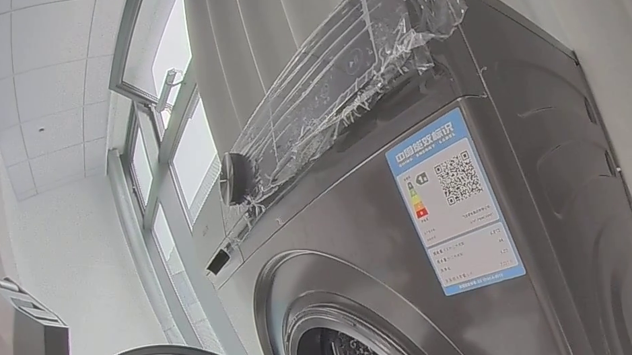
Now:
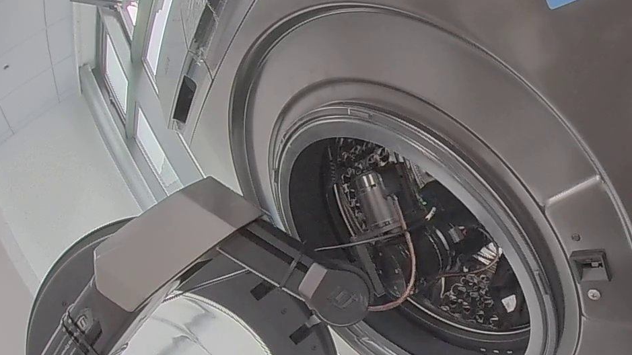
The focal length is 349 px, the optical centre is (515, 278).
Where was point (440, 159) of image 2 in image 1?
out of view
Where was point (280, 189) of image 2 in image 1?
[290, 349]
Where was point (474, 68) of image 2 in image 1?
[410, 314]
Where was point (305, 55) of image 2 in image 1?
[309, 272]
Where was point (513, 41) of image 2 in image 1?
[427, 306]
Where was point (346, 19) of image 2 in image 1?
[335, 264]
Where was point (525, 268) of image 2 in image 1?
out of view
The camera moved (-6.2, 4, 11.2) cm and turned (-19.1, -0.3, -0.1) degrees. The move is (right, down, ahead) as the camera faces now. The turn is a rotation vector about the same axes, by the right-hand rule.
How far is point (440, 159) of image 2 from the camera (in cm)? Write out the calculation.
In image 1: out of view, so can't triangulate
Depth ~ 20.2 cm
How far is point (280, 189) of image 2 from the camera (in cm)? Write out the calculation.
In image 1: (290, 349)
Lens distortion: too large to triangulate
Depth ~ 30.4 cm
